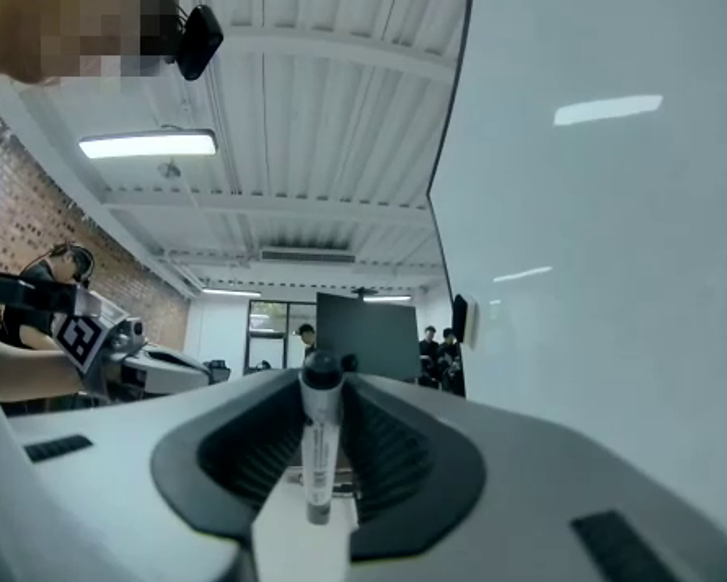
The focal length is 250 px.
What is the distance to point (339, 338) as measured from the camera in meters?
1.927

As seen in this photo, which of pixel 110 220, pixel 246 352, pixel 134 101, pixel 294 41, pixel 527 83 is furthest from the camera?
pixel 246 352

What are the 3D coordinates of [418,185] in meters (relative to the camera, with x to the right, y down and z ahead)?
(0.647, -1.173, 2.617)

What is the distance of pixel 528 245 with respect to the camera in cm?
34.8

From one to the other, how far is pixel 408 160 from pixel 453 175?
193.2 centimetres

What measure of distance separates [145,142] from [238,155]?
898 millimetres

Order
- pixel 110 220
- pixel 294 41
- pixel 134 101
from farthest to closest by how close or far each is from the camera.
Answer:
pixel 110 220 → pixel 134 101 → pixel 294 41

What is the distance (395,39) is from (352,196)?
1.721m

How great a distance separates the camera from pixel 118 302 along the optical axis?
7.871 feet

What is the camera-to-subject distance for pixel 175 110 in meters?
1.257

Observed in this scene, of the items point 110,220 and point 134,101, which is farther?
point 110,220

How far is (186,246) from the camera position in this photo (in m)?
3.442

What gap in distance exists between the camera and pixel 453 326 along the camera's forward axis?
0.613m

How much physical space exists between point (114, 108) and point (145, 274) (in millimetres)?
2858

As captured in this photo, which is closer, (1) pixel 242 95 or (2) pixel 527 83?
(2) pixel 527 83

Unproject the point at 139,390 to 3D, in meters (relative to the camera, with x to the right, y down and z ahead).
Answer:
(-0.263, 0.136, 0.223)

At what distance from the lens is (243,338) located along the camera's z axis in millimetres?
4604

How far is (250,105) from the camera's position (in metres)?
1.409

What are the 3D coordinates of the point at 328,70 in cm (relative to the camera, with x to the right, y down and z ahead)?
(-18.8, -149.5, 126.4)

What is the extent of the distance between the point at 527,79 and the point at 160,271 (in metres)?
4.875

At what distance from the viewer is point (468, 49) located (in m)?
0.336

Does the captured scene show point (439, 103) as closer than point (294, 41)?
No

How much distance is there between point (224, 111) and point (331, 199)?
5.024ft
